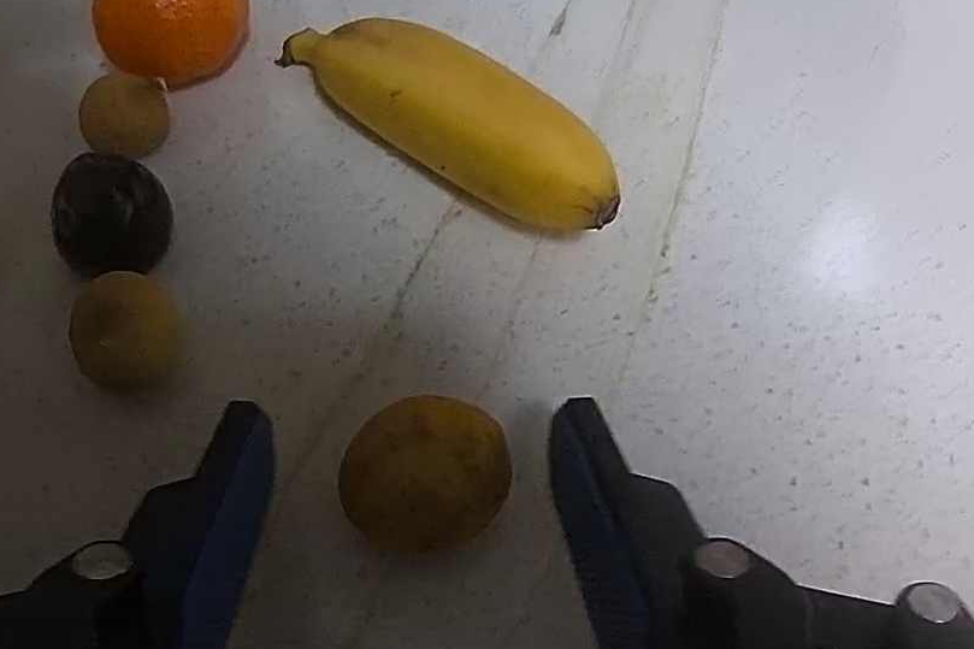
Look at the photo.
width of the small round yellow-brown fruit at x=429, y=473 (cm)? Number only. Answer: 2.7
The small round yellow-brown fruit at x=429, y=473 — depth (cm)? Number only. Answer: 10.7
